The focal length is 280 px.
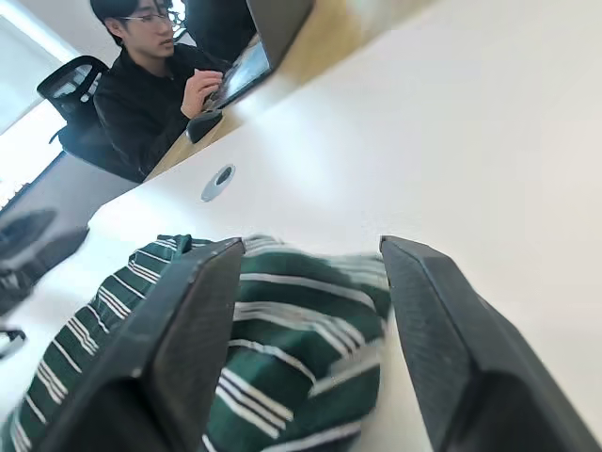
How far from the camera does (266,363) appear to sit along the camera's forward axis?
0.364 feet

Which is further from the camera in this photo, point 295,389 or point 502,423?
point 295,389

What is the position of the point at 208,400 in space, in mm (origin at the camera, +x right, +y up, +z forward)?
(-24, -40, 71)

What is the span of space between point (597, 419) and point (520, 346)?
0.177 ft

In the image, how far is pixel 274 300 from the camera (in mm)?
131

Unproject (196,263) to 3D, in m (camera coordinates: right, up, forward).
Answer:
(-0.028, -0.006, 0.074)

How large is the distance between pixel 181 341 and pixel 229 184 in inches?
11.91

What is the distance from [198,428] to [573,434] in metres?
0.070

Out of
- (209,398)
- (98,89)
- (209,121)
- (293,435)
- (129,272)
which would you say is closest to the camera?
(209,398)

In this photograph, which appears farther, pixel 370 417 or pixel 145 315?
pixel 370 417

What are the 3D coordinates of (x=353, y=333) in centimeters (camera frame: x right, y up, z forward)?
(2.0, -3.9, 11.8)

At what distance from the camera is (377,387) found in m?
0.113

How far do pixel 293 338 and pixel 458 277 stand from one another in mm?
70

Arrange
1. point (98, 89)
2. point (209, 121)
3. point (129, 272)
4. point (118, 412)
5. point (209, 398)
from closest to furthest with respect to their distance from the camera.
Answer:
point (118, 412) < point (209, 398) < point (129, 272) < point (209, 121) < point (98, 89)

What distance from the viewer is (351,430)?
0.351 feet

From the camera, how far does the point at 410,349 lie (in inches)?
2.99

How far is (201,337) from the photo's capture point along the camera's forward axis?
6.7cm

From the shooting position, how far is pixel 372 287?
13.7 centimetres

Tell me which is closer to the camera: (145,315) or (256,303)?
(145,315)

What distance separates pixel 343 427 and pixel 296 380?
0.024m

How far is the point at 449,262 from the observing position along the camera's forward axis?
0.071 meters

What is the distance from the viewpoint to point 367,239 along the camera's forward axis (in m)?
0.164

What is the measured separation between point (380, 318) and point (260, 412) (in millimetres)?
61
